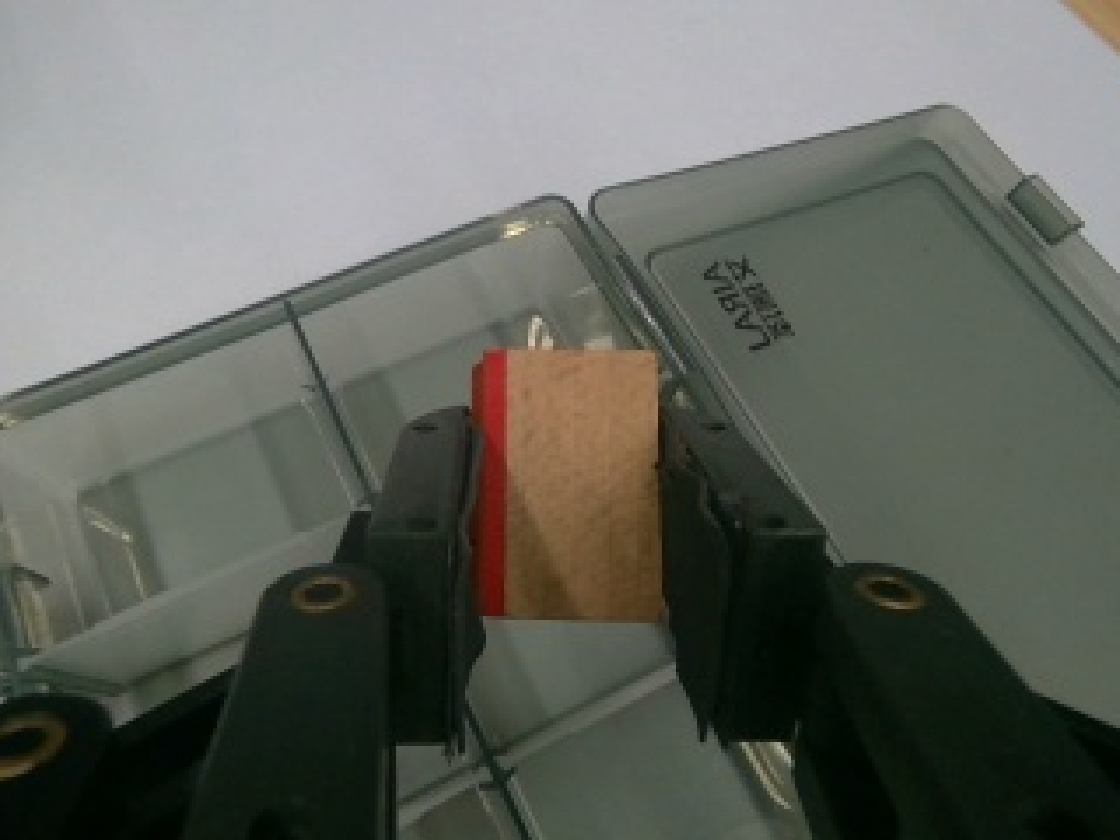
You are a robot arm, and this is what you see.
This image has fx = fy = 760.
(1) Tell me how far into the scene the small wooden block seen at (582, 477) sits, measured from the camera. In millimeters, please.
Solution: 84 mm from the camera.
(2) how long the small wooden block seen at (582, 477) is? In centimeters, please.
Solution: 2.9 cm end to end.
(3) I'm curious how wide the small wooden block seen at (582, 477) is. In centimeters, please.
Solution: 1.9 cm or so.
